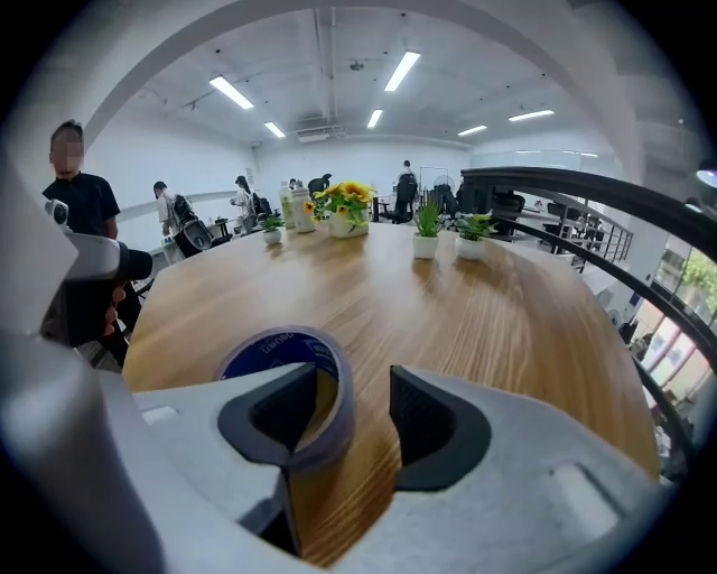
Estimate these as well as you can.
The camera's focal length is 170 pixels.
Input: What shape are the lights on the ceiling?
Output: They are long, thin rectangles.
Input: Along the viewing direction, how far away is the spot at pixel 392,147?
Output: 428.8 centimetres
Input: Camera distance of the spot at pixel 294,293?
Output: 25.2 centimetres
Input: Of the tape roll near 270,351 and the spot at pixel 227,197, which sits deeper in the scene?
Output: the spot at pixel 227,197
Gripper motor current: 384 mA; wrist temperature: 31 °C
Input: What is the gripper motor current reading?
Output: 384 mA
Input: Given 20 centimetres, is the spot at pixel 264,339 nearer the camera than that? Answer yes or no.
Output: yes
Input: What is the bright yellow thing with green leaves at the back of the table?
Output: A bunch of flowers
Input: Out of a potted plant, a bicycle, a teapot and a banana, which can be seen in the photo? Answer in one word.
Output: Plant
